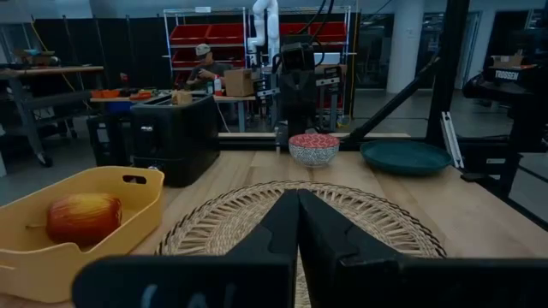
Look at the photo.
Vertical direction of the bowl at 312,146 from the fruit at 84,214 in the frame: up
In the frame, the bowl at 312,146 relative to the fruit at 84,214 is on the right.
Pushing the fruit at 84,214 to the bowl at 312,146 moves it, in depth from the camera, farther
